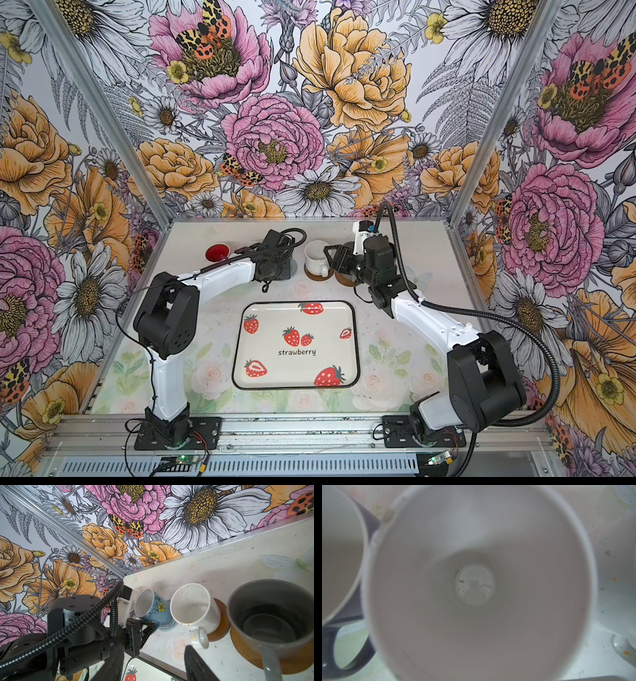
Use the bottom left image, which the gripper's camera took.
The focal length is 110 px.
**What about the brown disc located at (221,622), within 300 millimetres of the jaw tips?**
Yes.

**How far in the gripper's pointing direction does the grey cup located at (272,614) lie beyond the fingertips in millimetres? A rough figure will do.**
Roughly 96 millimetres.

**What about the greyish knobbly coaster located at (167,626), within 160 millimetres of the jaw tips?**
No.

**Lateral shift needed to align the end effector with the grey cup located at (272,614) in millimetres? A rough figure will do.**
218 millimetres to the right.

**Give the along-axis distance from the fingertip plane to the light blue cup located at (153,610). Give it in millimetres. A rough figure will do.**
Roughly 171 millimetres.

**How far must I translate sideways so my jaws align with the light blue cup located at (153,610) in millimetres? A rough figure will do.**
1 millimetre to the right.

